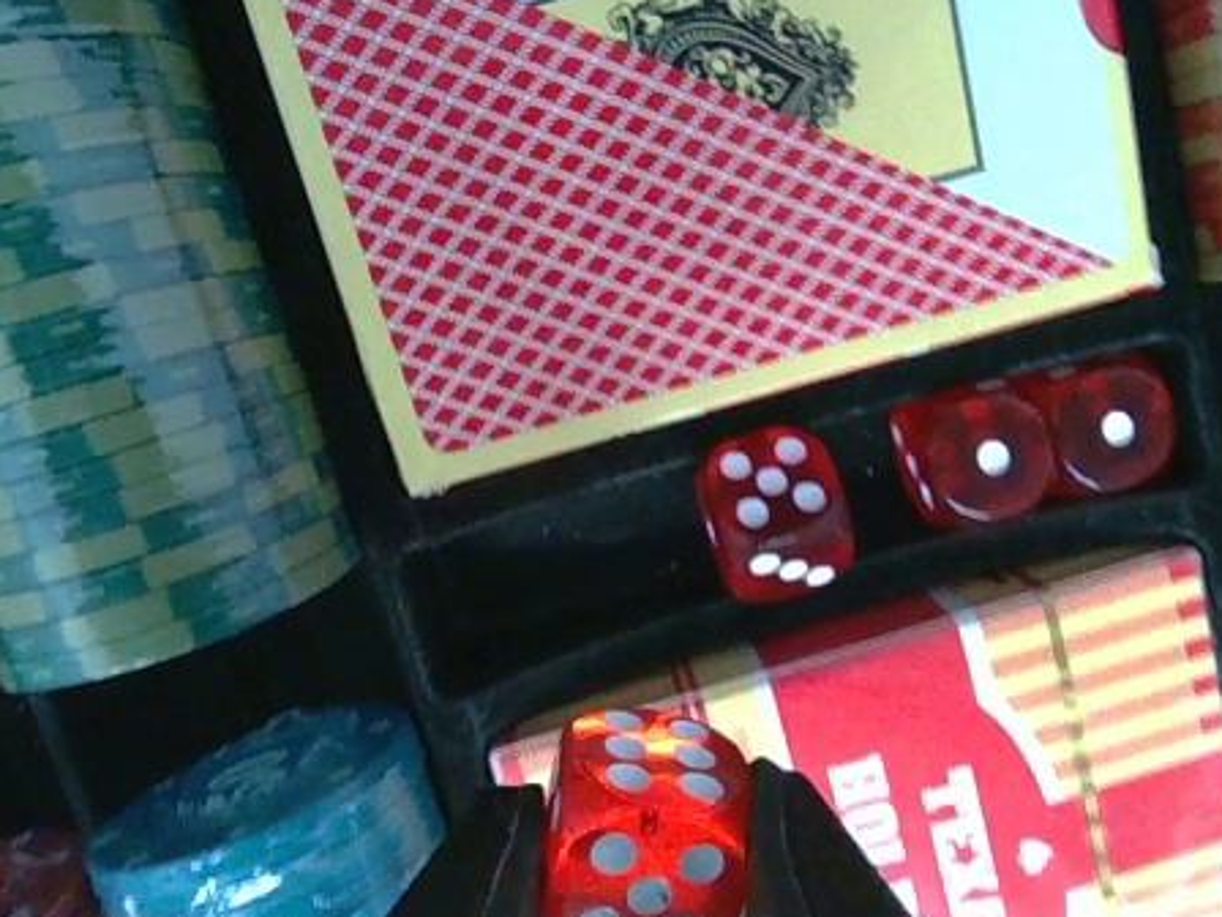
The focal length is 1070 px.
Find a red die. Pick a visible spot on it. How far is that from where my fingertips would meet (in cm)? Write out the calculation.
Where the fingertips would meet: at (646, 846), depth ~ 9.5 cm
Red die: at (653, 790), depth ~ 8.7 cm
Ahead = object depth - fingertip depth = 8.7 - 9.5 = -0.8 cm
Right of the fingertips ~ 0.0 cm
Down from the fingertips ~ -0.8 cm
Distance = sqrt(ahead**2 + right**2 + down**2) = sqrt((-0.8)**2 + 0.0**2 + (-0.8)**2) = 1.1 cm
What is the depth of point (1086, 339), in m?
0.126
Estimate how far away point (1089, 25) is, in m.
0.113
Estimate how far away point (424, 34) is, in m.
0.107
